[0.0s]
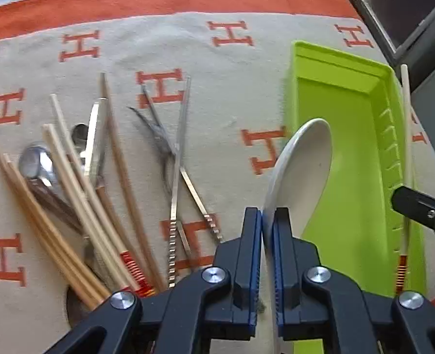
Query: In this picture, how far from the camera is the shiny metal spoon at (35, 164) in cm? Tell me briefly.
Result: About 21.9 centimeters from the camera.
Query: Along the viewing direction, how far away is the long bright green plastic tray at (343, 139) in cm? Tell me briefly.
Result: 27.8 centimeters or so.
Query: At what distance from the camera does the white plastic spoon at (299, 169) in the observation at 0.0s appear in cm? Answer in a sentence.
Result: It's roughly 13.0 centimeters from the lens.
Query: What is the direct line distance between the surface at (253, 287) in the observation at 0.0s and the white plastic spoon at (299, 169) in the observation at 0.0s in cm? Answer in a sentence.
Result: My estimate is 6.5 centimeters.
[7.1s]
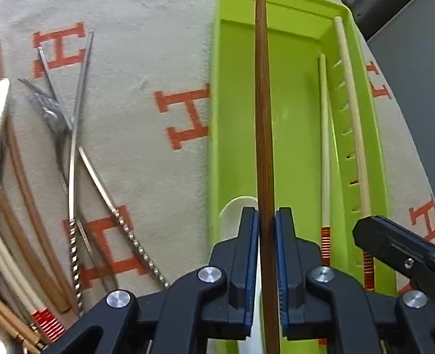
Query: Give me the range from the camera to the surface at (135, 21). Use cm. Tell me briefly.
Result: Maybe 21.3 centimeters.
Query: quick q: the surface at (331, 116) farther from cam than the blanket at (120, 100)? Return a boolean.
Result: True
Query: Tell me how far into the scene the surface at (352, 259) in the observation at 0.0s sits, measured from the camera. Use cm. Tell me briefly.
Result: About 23.6 centimeters from the camera.
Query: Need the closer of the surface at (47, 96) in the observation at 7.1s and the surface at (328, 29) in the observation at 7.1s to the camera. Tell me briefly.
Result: The surface at (47, 96) in the observation at 7.1s, it seems.
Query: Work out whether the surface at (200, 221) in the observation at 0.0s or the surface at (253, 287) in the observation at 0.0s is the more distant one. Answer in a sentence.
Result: The surface at (200, 221) in the observation at 0.0s is further.
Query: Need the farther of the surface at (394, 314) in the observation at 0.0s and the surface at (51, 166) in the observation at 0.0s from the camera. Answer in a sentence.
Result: It's the surface at (51, 166) in the observation at 0.0s.
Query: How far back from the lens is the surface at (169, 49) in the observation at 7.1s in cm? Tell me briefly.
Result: 21.5 centimeters from the camera.
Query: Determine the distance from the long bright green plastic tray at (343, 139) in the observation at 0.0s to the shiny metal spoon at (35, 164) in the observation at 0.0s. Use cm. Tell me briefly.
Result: Just about 28.8 centimeters.
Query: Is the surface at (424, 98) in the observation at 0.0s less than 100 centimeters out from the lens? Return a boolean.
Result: True
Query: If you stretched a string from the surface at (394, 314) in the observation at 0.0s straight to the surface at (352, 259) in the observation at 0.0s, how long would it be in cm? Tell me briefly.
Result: Roughly 19.3 centimeters in a straight line.
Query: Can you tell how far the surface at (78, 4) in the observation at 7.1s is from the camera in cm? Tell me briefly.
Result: Estimated at 20.5 centimeters.
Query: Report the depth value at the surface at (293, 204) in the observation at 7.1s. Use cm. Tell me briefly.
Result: Somewhere near 20.8 centimeters.
